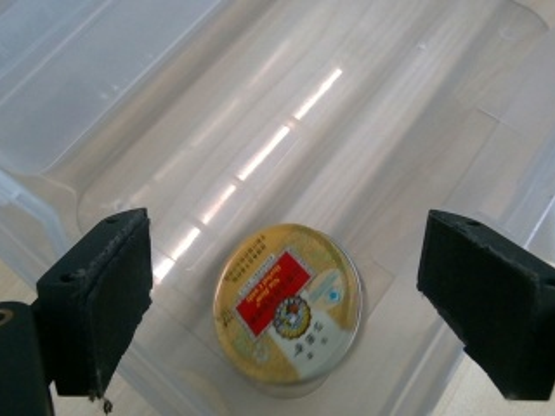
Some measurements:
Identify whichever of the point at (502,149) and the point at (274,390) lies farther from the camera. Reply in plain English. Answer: Of the pair the point at (502,149) and the point at (274,390), the one farther out is the point at (502,149).
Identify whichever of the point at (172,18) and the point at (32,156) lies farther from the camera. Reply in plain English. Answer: Of the pair the point at (172,18) and the point at (32,156), the one farther out is the point at (172,18).
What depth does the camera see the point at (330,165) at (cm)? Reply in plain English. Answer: The distance from the camera to the point at (330,165) comes out to 23.0 cm.
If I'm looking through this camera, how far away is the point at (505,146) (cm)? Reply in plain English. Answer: The depth of the point at (505,146) is 23.7 cm.
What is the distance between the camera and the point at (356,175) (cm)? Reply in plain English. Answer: The range from the camera to the point at (356,175) is 22.9 cm.
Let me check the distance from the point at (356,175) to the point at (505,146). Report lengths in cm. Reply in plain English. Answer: The segment joining the point at (356,175) and the point at (505,146) has a length of 9.4 cm.
